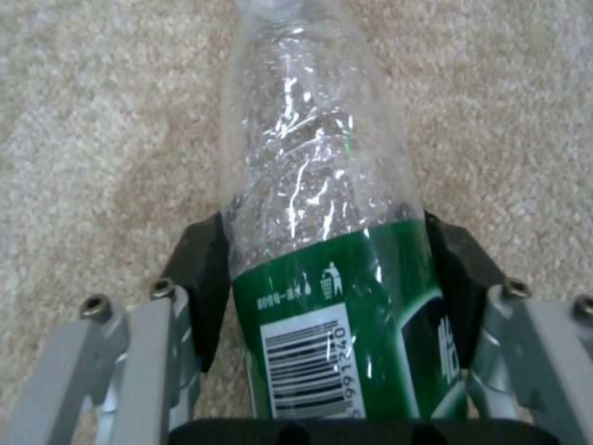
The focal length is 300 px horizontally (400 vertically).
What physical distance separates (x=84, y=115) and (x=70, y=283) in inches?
1.94

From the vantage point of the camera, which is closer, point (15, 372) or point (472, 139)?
point (15, 372)

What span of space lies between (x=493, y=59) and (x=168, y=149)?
14.8 centimetres

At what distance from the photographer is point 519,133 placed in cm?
13.1

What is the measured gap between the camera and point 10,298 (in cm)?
10.7

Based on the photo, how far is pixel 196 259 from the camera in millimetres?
89

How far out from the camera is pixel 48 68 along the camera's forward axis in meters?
0.119

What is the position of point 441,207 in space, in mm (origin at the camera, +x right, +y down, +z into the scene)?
(63, -5, 129)

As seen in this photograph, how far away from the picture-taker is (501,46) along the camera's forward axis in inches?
5.47

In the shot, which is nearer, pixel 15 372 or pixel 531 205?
pixel 15 372

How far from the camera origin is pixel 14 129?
0.115 meters

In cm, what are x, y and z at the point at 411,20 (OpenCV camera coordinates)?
(5.4, -7.2, 14.1)

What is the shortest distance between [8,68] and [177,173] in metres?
0.076

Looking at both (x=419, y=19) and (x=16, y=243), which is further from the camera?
(x=419, y=19)

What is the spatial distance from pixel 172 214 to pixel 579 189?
0.165 metres

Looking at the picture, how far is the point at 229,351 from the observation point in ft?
0.371

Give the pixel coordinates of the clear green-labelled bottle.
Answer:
(322, 217)

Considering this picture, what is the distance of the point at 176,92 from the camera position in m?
0.120
